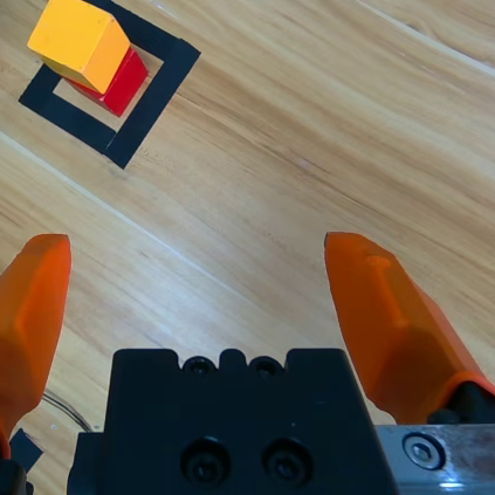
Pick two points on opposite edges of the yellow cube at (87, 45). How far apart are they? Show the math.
True size ≈ 5.4 cm
Opposite edges: (39, 21), (121, 63)
Size in pixels = √((121 − 39)² + (63 − 21)²) = 92 px
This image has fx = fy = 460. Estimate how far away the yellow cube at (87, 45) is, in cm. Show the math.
Distance = focal length × true size / size in pixels = 460 × 5.4 / 92 = 27.0 cm
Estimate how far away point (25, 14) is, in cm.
35.7
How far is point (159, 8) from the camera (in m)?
0.34
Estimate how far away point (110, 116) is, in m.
0.34
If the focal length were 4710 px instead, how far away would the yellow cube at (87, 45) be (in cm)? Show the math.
Distance = focal length × true size / size in pixels = 4710 × 5.4 / 92 = 276.5 cm
